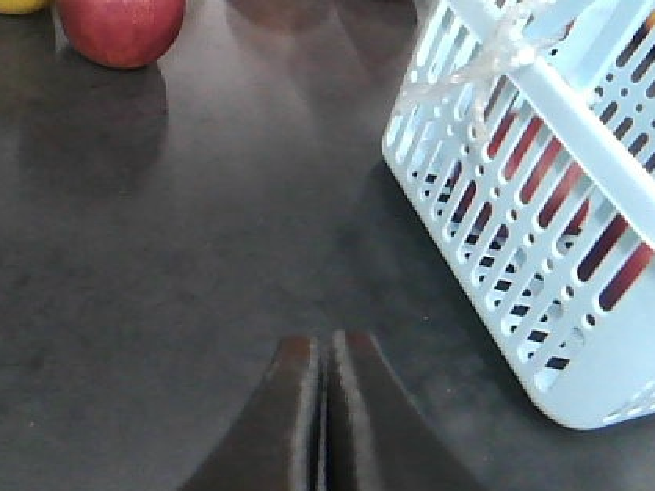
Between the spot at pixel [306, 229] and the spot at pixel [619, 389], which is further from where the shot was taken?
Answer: spot at pixel [306, 229]
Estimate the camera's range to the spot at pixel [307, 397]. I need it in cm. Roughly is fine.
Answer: 10
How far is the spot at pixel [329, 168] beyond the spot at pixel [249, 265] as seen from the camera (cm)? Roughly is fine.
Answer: 8
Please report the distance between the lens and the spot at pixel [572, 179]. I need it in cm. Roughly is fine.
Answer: 36
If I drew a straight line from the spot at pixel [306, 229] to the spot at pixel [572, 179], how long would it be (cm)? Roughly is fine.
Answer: 16
